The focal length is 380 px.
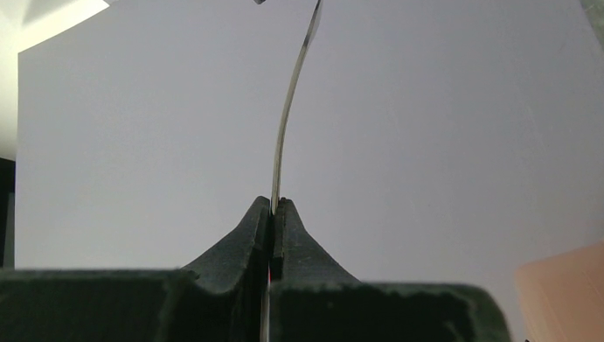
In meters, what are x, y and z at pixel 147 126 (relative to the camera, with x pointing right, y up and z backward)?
(-0.332, 0.095, -0.796)

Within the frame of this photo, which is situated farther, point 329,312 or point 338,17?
point 338,17

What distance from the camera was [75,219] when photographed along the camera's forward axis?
0.833 meters

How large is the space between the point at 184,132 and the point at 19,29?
2.506 ft

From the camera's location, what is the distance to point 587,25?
0.534 metres

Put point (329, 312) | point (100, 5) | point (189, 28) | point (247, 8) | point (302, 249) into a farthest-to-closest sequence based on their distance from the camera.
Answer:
point (100, 5) → point (189, 28) → point (247, 8) → point (302, 249) → point (329, 312)

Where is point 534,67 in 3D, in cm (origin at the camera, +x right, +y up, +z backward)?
(34.2, 15.2, -55.5)

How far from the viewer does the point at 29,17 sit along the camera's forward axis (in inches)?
41.22

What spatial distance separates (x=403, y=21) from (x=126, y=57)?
616 millimetres

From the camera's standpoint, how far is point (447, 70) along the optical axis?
59.9cm

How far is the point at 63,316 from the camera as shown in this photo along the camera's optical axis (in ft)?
0.104

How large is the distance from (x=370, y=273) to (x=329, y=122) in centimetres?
25.9

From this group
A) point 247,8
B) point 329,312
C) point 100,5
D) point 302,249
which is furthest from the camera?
point 100,5

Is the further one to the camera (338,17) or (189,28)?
(189,28)

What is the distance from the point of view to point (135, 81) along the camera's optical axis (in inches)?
32.62

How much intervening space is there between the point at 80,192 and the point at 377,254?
0.669 meters

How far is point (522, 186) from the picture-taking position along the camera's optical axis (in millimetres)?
542

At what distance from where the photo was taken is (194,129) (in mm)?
753

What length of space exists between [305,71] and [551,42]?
385mm

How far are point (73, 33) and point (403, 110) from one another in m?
0.847

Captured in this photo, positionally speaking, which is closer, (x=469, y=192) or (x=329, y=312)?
(x=329, y=312)

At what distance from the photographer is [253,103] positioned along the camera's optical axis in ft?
2.342

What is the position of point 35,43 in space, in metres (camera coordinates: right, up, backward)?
(-0.833, 0.398, -1.134)
